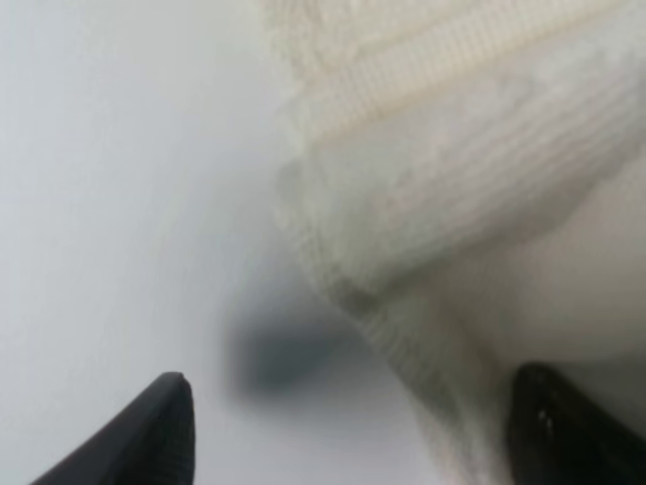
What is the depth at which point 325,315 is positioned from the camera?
0.369 feet

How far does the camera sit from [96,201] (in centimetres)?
11.0

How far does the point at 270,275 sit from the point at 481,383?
0.043m

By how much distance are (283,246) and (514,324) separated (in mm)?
43

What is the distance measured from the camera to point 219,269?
0.111 metres

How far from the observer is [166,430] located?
0.304ft

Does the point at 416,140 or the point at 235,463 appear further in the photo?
the point at 235,463

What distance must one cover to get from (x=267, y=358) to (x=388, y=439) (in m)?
0.028

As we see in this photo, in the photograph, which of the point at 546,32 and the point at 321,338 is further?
the point at 321,338

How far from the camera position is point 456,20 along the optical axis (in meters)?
0.093

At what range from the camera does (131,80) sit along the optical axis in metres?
0.100

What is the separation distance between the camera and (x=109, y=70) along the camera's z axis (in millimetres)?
100

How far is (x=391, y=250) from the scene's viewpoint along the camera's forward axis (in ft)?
0.336

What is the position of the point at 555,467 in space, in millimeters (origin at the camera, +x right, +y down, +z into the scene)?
(35, 34, 92)

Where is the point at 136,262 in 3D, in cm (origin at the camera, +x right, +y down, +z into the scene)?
(-3.4, 0.4, 11.3)

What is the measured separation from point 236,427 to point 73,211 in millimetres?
53

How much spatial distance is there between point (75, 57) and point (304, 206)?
0.145 ft

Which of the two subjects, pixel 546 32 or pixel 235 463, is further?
pixel 235 463

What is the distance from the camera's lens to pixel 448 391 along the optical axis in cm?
11.3

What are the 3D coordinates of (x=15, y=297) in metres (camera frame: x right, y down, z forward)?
(-0.059, 0.011, 0.120)
